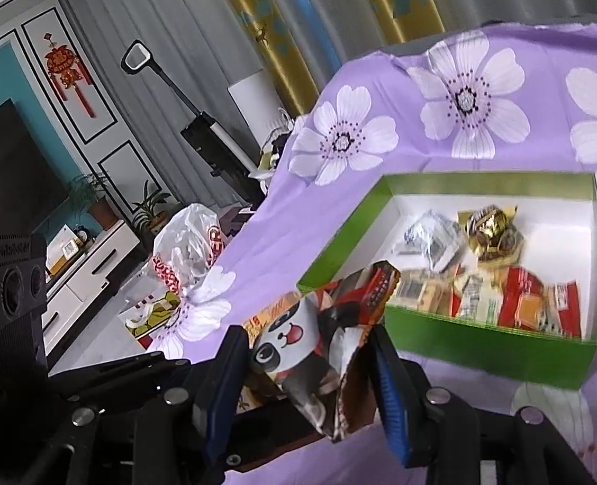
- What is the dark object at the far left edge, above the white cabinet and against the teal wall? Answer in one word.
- Television
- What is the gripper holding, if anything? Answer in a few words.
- A shiny packet with a cartoon face
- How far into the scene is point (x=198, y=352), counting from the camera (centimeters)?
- around 40.5 cm
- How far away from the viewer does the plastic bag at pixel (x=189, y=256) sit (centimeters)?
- around 88.4 cm
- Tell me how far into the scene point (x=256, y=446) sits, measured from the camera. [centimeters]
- around 9.1 cm
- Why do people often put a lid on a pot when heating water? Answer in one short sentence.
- The lid keeps heat in, so the water boils sooner.
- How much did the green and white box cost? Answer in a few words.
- Can't tell from the photo
